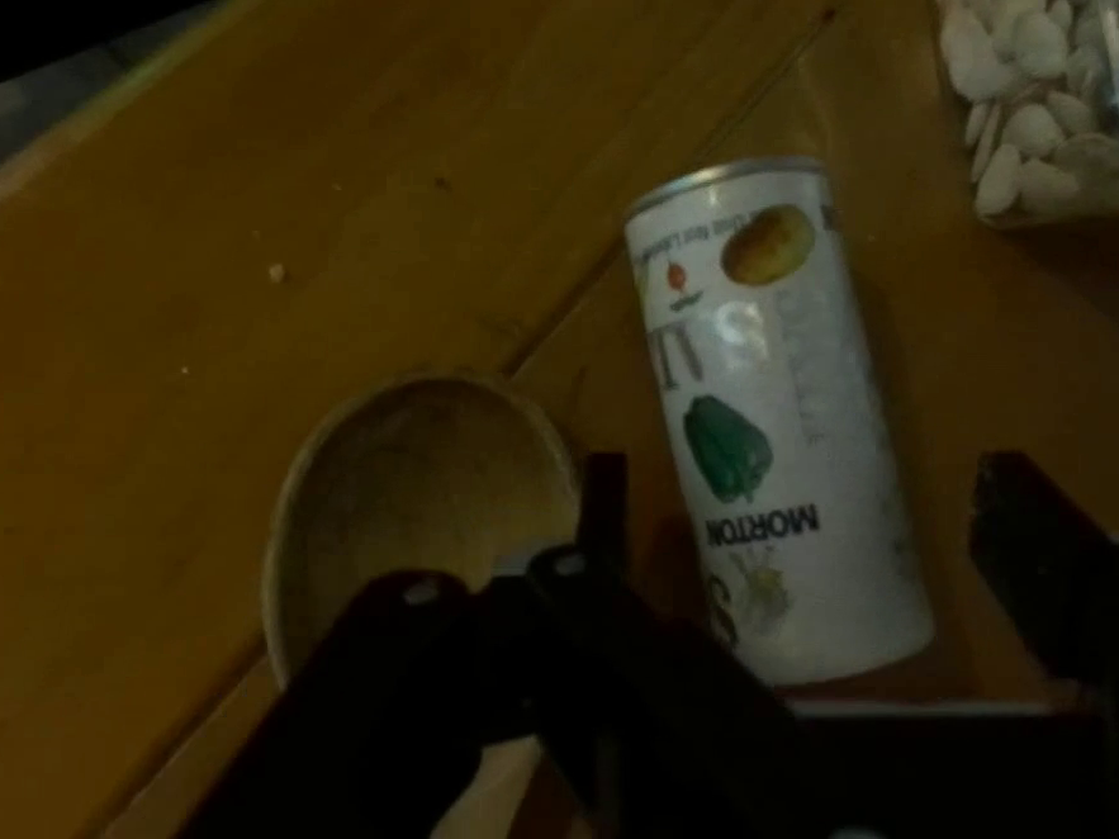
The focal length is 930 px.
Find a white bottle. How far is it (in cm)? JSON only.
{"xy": [786, 432], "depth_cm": 15.6}
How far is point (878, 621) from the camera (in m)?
0.16
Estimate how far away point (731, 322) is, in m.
0.16
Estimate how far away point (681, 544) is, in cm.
18.4
